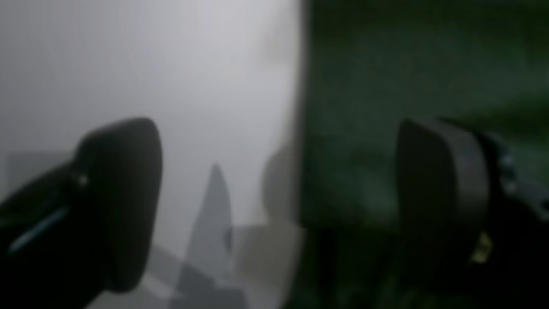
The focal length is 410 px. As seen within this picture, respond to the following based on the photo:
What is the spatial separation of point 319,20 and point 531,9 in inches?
3.30

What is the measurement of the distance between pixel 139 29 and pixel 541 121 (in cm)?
16.1

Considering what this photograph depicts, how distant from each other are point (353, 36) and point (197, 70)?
0.063m

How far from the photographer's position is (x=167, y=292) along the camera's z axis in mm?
171

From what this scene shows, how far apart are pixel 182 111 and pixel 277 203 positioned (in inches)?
2.06

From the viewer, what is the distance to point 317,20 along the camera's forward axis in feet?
0.528

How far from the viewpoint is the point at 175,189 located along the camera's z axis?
6.55 inches

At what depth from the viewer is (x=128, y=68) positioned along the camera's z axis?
0.538 ft

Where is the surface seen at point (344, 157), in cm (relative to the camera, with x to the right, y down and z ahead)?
(2.8, 0.1, 16.2)

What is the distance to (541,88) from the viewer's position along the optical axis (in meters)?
0.161

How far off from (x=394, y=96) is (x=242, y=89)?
6.1 cm

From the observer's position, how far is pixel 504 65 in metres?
0.163

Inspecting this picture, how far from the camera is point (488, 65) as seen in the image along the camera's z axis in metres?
0.163

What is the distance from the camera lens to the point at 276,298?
0.555ft

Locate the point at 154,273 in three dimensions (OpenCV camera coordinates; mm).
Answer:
(-49, 49, 170)

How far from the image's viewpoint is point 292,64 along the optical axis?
0.535ft

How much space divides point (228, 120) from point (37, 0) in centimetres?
8.7

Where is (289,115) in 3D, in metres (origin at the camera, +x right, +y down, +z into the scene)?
(0.006, -0.015, 0.164)
